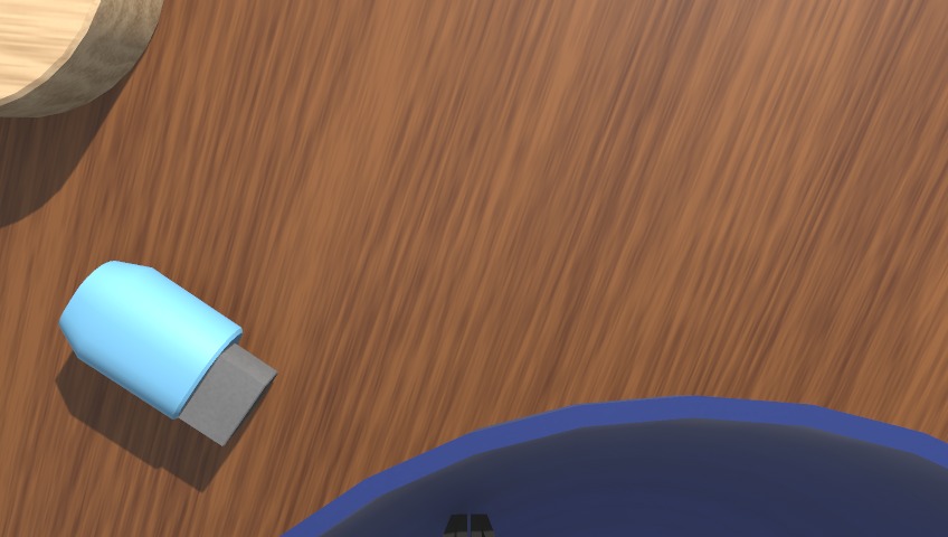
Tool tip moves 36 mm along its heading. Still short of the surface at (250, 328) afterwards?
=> No
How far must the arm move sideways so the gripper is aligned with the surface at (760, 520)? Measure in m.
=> 0.056 right
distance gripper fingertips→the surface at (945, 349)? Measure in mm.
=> 97
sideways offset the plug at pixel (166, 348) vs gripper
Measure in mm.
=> 52 left
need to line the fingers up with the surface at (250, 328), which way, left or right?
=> left
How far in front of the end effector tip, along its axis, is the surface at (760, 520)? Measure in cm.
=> 0.6
